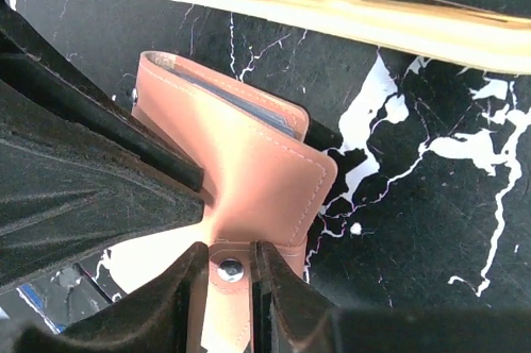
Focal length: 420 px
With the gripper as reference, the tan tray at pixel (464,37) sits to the right.
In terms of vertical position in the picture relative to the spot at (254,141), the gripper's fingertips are further down.
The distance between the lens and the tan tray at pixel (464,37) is 0.08 metres.
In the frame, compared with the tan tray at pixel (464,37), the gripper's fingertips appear lower.
